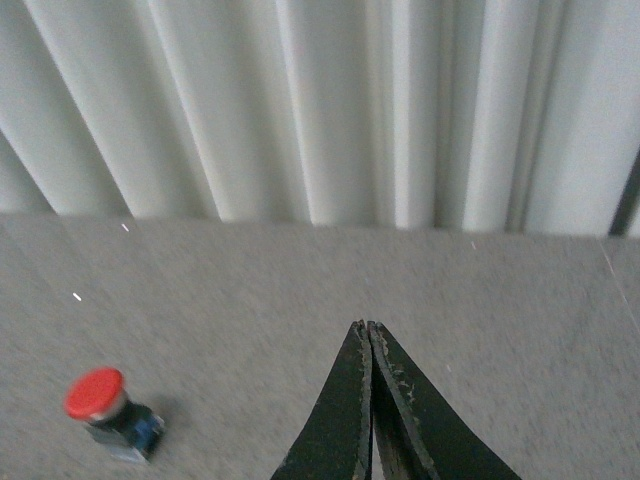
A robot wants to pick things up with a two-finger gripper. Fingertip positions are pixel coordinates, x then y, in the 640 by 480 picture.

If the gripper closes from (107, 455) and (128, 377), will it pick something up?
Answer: Yes

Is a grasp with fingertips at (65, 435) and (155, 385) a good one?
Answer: Yes

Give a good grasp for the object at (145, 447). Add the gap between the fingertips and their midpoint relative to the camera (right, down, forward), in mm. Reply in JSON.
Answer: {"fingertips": [[72, 449], [150, 384]], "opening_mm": 59, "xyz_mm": [-145, 119, 276]}

